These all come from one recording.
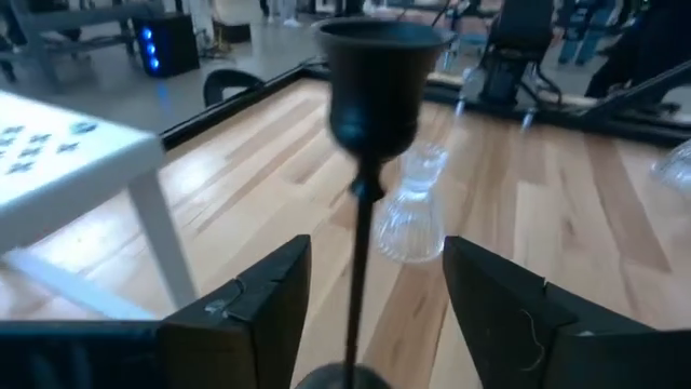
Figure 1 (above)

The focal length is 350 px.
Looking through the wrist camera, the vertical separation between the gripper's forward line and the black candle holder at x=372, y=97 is 50 millimetres up.
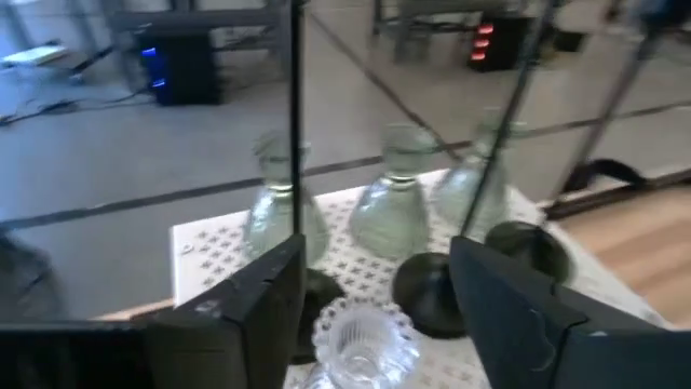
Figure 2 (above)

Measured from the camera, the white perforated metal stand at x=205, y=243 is 282 millimetres away.
